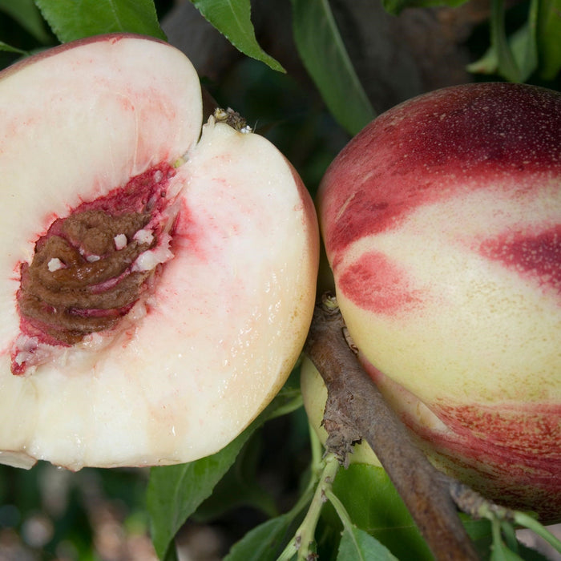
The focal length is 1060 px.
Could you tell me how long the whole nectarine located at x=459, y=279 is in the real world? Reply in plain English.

around 2.6 inches

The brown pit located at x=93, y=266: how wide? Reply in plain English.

That'd be about 0.8 inches.

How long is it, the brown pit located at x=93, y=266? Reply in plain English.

Probably 1.8 inches.

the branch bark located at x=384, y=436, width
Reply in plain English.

Looks like 0.4 inches.

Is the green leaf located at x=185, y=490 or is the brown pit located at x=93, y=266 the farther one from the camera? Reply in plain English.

The green leaf, it's more distant.

